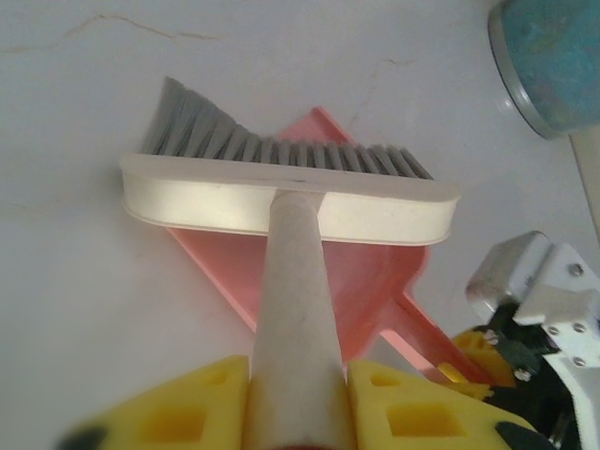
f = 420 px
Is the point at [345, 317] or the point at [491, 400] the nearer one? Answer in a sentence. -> Pretty sure it's the point at [491, 400].
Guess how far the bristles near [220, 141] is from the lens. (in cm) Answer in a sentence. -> It's 22.5 centimetres away.
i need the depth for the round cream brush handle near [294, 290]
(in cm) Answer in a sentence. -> I'd estimate 11.5 centimetres.
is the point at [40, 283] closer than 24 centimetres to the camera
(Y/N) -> Y
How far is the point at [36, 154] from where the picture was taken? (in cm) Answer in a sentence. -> I'd say 17.9 centimetres.
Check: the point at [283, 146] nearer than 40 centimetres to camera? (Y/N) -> Y
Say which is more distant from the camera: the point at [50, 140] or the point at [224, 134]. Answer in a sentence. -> The point at [224, 134] is further away.
